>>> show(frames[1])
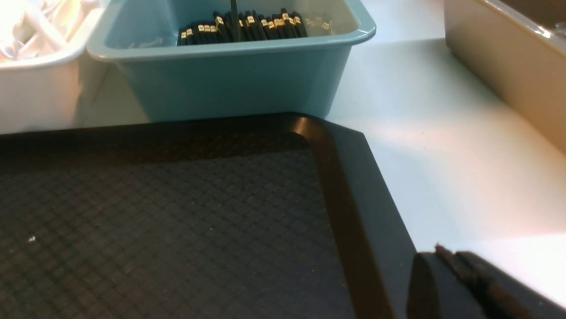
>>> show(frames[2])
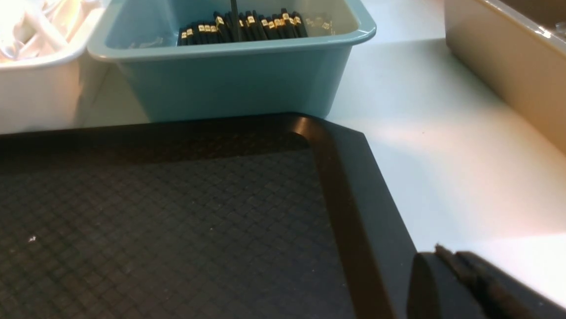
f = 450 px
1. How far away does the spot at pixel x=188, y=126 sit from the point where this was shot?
About 15 in
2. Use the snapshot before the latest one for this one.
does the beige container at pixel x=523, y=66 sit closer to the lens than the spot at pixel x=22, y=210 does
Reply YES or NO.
NO
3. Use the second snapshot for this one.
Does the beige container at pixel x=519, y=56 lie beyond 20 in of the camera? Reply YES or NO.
NO
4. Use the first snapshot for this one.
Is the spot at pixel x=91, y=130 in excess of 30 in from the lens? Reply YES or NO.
NO
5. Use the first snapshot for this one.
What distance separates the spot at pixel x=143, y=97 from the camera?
About 15 in
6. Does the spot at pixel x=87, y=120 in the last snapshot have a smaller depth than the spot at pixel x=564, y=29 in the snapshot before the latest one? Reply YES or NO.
YES
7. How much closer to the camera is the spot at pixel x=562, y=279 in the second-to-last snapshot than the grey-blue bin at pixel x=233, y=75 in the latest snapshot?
3 in
